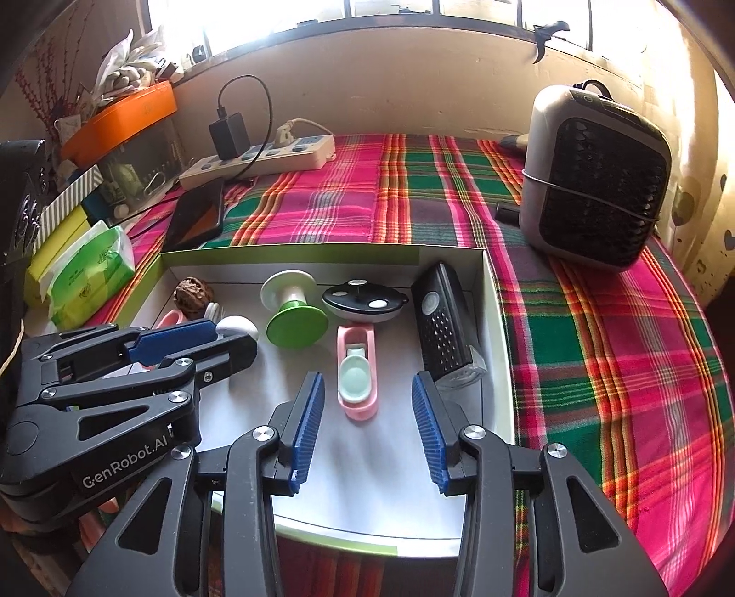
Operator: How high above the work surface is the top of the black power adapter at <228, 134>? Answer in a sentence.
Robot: The top of the black power adapter at <228, 134> is 9.0 cm above the work surface.
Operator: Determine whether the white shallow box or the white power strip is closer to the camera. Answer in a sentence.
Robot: Of the white power strip and the white shallow box, the one nearer the lens is the white shallow box.
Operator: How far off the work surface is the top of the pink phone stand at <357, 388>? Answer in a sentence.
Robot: The top of the pink phone stand at <357, 388> is 2.3 cm above the work surface.
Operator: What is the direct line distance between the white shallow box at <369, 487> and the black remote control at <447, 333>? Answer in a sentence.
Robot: The white shallow box at <369, 487> and the black remote control at <447, 333> are 8.0 cm apart.
